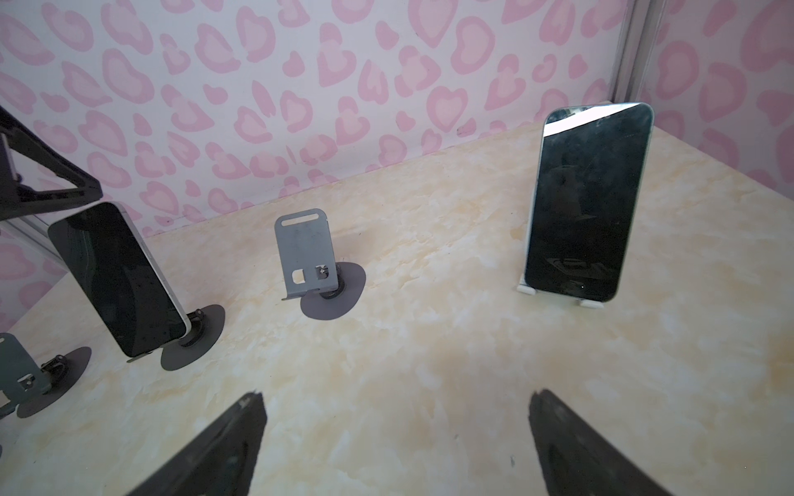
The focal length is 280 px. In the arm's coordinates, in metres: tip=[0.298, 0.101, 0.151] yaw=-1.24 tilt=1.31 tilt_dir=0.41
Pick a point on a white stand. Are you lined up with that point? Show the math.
White stand: at (526, 288)
Spot straight below the gripper: (453, 490)
Offset right in the picture ≈ 0.093 m
Offset up in the picture ≈ 0.134 m
Picture right, in the arm's axes = (cos(yaw), sin(yaw)) = (cos(-1.24), sin(-1.24)) = (0.325, -0.946)
Picture up, in the arm's axes = (-sin(yaw), cos(yaw)) = (0.946, 0.325)
Move = offset right × picture right + offset up × picture up = 0.093 × (0.325, -0.946) + 0.134 × (0.946, 0.325) = (0.157, -0.044) m
Target = tip + move = (0.298, 0.101) + (0.157, -0.044) = (0.455, 0.057) m
Distance to move = √(0.157² + (-0.044)²) = 0.163 m
Lined up (within 0.02 m)? 0.163 ≥ 0.02, so no
